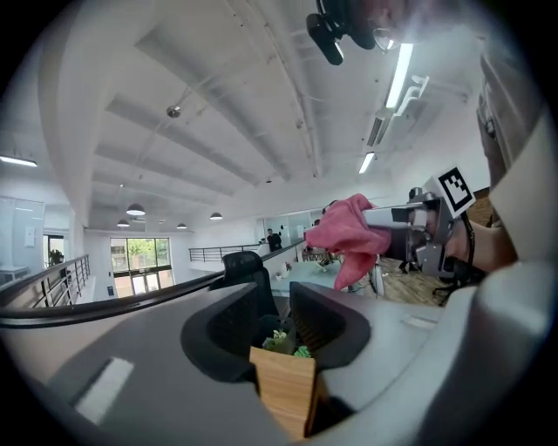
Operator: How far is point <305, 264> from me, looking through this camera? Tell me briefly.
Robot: That's 6.5 feet.
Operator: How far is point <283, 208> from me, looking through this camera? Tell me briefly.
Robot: That's 18.1 feet.
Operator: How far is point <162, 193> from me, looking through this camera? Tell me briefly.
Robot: That's 13.6 feet.
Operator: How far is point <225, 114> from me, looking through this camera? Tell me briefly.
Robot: That's 6.7 feet.
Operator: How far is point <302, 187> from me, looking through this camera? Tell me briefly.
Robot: That's 17.8 feet.
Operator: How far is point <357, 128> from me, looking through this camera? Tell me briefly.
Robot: That's 8.5 feet.
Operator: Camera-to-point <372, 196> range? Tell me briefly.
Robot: Roughly 15.1 feet.
